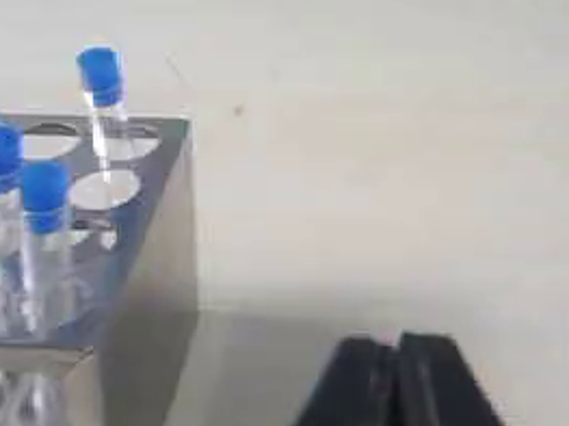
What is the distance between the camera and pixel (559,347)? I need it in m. about 0.386 metres
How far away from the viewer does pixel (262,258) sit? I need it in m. about 0.435 metres
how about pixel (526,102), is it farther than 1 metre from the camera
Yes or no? no
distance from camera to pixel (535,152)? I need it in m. about 0.482 metres
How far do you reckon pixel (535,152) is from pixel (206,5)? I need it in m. about 0.227 metres
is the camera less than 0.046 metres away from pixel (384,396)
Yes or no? no
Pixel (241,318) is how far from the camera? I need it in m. about 0.409 metres
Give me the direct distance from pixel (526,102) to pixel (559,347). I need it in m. about 0.166 metres
